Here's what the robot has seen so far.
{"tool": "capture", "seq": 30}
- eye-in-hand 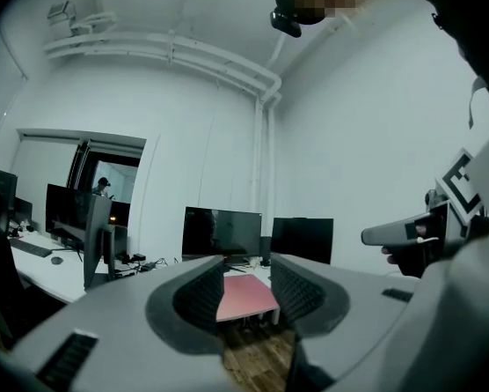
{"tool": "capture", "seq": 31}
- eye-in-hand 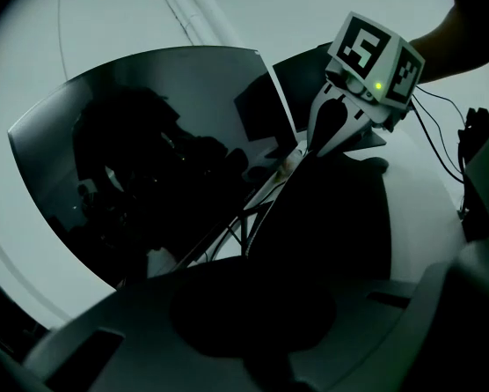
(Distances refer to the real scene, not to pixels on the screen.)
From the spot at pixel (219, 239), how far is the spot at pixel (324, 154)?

35cm.

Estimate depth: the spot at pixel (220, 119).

24cm.

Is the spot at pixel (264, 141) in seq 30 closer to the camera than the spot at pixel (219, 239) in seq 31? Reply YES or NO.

NO.

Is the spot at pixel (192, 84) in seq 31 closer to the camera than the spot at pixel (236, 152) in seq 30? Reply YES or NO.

YES.

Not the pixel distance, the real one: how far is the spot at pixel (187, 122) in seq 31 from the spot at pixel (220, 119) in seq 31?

7cm.

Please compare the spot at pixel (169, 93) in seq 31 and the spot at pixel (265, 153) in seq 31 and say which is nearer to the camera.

The spot at pixel (169, 93) in seq 31.

